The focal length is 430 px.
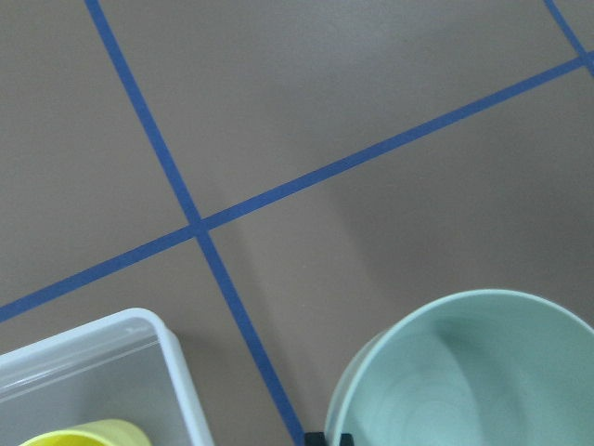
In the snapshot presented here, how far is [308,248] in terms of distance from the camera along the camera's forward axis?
1.083 feet

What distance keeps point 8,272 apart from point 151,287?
3.84 inches

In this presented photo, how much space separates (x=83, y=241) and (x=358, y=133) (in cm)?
22.7

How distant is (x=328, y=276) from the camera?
0.327 meters

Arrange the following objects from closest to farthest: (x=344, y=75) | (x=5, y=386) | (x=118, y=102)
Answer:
(x=5, y=386) → (x=118, y=102) → (x=344, y=75)

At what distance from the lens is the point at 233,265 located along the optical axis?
320 mm

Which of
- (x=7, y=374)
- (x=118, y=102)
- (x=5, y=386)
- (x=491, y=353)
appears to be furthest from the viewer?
(x=118, y=102)

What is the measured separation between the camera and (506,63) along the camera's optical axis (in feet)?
1.292

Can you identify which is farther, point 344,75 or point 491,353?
point 344,75

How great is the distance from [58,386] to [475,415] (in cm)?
25.9

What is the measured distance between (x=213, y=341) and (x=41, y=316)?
0.119 meters

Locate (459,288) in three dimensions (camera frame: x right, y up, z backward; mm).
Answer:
(127, -49, -338)

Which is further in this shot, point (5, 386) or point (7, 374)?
point (5, 386)

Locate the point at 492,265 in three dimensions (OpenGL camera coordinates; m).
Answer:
(0.156, -0.032, -0.347)

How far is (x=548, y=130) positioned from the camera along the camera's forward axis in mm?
383

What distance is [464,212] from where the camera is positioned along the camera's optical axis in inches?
13.94

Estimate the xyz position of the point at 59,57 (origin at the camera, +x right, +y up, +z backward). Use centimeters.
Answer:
(-18.7, 13.3, -33.9)

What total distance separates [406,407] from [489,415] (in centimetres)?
4.2

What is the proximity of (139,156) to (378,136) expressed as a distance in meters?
0.191

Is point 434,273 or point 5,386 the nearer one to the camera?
point 5,386

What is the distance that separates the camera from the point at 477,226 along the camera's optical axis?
35.3cm

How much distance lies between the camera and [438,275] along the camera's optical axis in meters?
0.339

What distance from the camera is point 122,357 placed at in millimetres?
296
